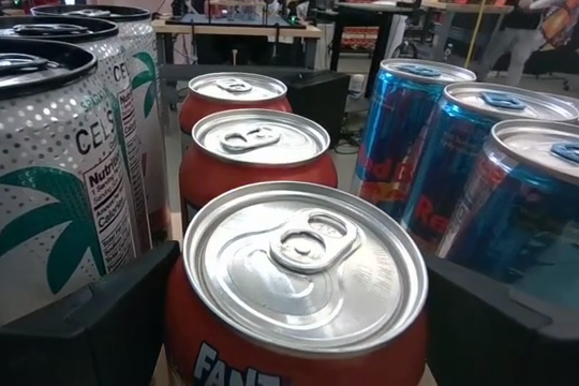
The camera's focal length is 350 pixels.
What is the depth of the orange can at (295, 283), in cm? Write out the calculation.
True span ≈ 5.8 cm
Endpoints: (168, 283), (428, 283)
Span in pixels = 428 − 168 = 260 px
Depth = focal length × true span / span in pixels = 350 × 5.8 / 260 = 7.8 cm
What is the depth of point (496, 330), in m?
0.065
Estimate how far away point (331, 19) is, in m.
3.063
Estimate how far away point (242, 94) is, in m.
0.188
